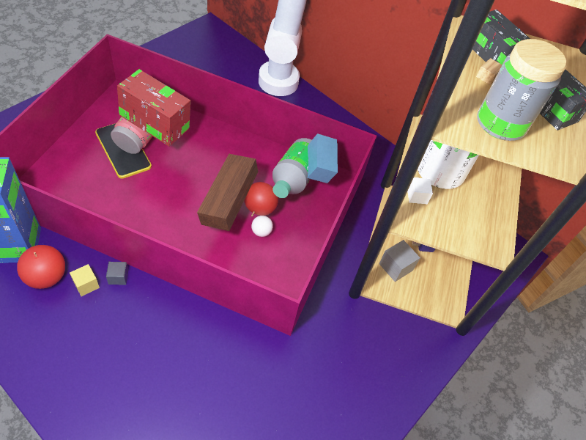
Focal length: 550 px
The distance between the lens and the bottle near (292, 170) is 100.1 centimetres.
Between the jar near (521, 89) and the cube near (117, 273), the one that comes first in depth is the jar.
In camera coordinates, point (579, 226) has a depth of 100.2 centimetres.
